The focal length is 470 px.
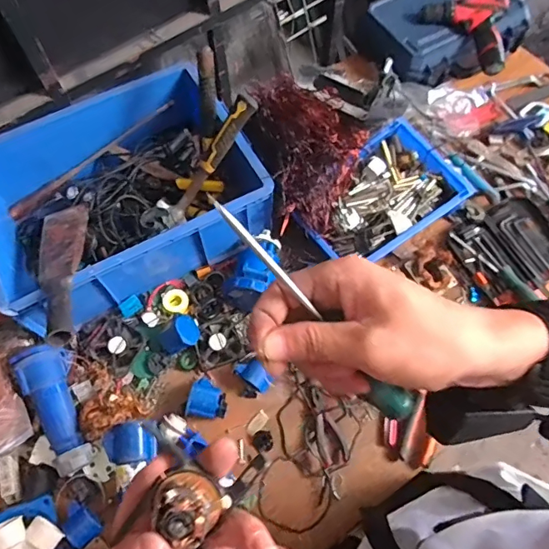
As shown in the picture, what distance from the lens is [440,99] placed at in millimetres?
1083

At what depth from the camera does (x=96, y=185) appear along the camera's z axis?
941mm

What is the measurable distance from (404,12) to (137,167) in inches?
28.30

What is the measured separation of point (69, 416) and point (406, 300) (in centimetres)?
69.3

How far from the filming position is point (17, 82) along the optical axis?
824 mm

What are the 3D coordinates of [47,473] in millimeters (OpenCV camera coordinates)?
(-369, 322, 753)

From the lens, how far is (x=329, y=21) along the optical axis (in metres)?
1.26

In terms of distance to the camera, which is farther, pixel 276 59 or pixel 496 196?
pixel 276 59

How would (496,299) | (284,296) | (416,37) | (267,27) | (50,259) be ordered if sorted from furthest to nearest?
(267,27), (416,37), (496,299), (50,259), (284,296)

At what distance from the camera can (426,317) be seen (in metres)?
0.24

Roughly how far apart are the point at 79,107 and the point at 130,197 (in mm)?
206

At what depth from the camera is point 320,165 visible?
0.85 m

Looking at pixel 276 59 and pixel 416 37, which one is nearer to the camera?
pixel 416 37

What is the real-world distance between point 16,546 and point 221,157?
68.3cm

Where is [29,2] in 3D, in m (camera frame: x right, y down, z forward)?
(-0.405, -0.449, 0.745)

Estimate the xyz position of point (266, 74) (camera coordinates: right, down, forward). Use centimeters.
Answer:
(-2.9, -66.7, 153.4)

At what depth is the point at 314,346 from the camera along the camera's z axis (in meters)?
0.24

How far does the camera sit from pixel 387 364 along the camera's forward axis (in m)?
0.23

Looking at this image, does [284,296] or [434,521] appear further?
[434,521]

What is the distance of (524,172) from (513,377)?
0.93m

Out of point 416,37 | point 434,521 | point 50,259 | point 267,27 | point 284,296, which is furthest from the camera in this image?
point 267,27

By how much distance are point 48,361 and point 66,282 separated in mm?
172

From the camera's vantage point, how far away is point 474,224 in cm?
97.5
